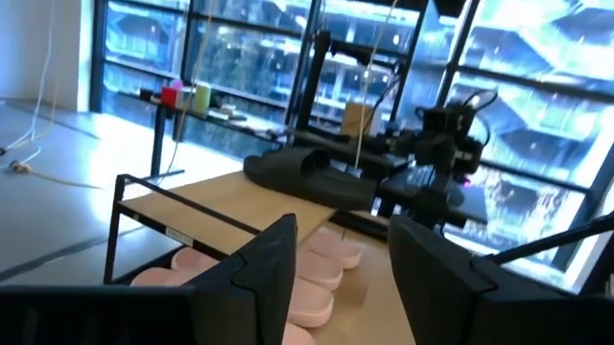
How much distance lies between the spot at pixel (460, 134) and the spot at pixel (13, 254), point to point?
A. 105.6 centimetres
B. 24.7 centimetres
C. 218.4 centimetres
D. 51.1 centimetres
C. 218.4 centimetres
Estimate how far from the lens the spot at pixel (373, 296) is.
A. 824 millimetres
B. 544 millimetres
B. 544 millimetres
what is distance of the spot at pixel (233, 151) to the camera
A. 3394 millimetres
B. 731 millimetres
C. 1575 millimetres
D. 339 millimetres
A. 3394 millimetres
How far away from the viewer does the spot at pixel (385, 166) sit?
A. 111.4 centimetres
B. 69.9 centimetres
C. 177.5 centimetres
A. 111.4 centimetres
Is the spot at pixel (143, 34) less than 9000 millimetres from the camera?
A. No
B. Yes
B. Yes
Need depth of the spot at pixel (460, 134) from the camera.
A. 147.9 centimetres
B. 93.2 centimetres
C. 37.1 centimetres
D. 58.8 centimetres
D. 58.8 centimetres
